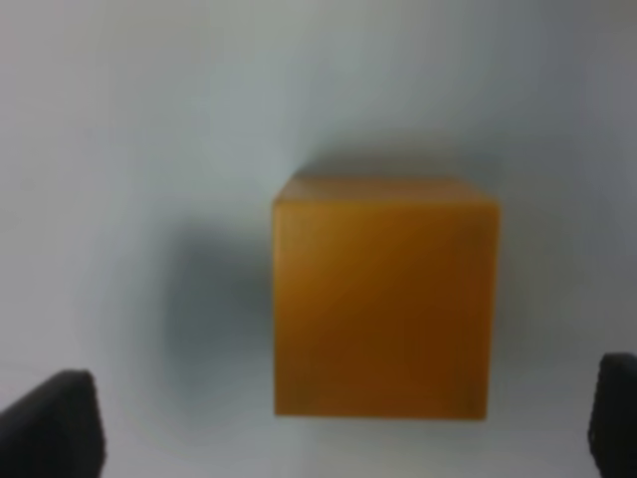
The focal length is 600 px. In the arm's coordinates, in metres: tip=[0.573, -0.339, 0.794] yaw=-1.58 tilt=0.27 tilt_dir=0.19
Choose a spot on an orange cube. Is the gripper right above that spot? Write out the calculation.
Orange cube: at (384, 299)
Where the gripper would land: (333, 390)
Gap right in the image ≈ 0.009 m
Gap up in the image ≈ 0.021 m
Image right, in the arm's axes = (cos(yaw), sin(yaw)) = (cos(-1.58), sin(-1.58)) = (-0.009, -1.000)
Image up, in the arm's axes = (-sin(yaw), cos(yaw)) = (1.000, -0.009)
Move = gap right × image right + gap up × image up = 0.009 × (-0.009, -1.000) + 0.021 × (1.000, -0.009) = (0.021, -0.009) m
Target = tip + move = (0.573, -0.339) + (0.021, -0.009) = (0.594, -0.348) m
Distance to move = √(0.021² + (-0.009)²) = 0.023 m
Lined up (within 0.02 m)? 0.023 ≥ 0.02, so no
